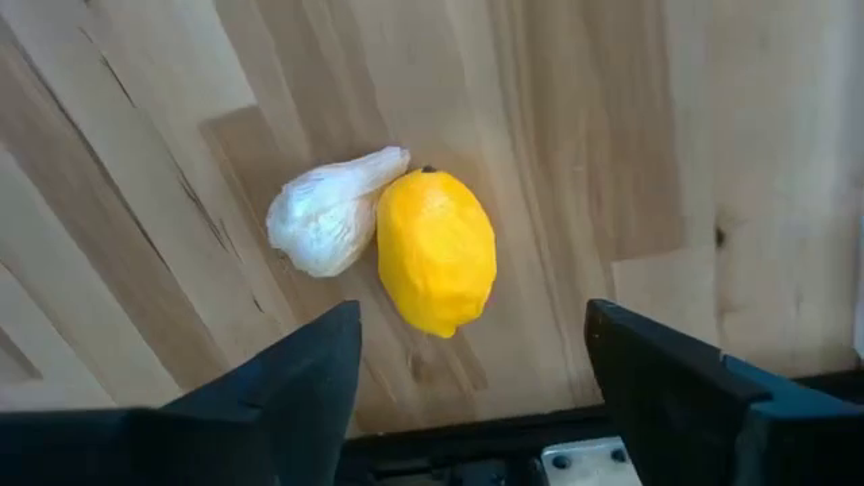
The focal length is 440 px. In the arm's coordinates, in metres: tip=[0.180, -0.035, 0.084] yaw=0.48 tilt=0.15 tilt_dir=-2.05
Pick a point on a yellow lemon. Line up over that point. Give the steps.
Yellow lemon: at (435, 250)
Where the gripper would land: (489, 213)
Gap right in the image: about -0.019 m
Gap up in the image: about -0.007 m
Image right, in the arm's axes = (cos(yaw), sin(yaw)) = (cos(0.48), sin(0.48)) = (0.887, 0.462)
Image up, in the arm's axes = (-sin(yaw), cos(yaw)) = (-0.462, 0.887)
Move = gap right * image right + gap up * image up = -0.019 * (0.887, 0.462) + (-0.007) * (-0.462, 0.887) = (-0.014, -0.015) m
Goal = tip + move = (0.180, -0.035) + (-0.014, -0.015) = (0.166, -0.050) m
Distance to move = sqrt((-0.014)^2 + (-0.015)^2) = 0.021 m
Lined up to begin with (within 0.02 m)? 0.021 >= 0.02, so no
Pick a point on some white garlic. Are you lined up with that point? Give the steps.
White garlic: at (324, 222)
Where the gripper would land: (489, 213)
Gap right in the image: about -0.061 m
Gap up in the image: about 0.000 m
Image right, in the arm's axes = (cos(yaw), sin(yaw)) = (cos(0.48), sin(0.48)) = (0.887, 0.462)
Image up, in the arm's axes = (-sin(yaw), cos(yaw)) = (-0.462, 0.887)
Move = gap right * image right + gap up * image up = -0.061 * (0.887, 0.462) + 0.000 * (-0.462, 0.887) = (-0.054, -0.028) m
Goal = tip + move = (0.180, -0.035) + (-0.054, -0.028) = (0.126, -0.063) m
Distance to move = sqrt((-0.054)^2 + (-0.028)^2) = 0.061 m
Lined up (within 0.02 m)? 0.061 >= 0.02, so no
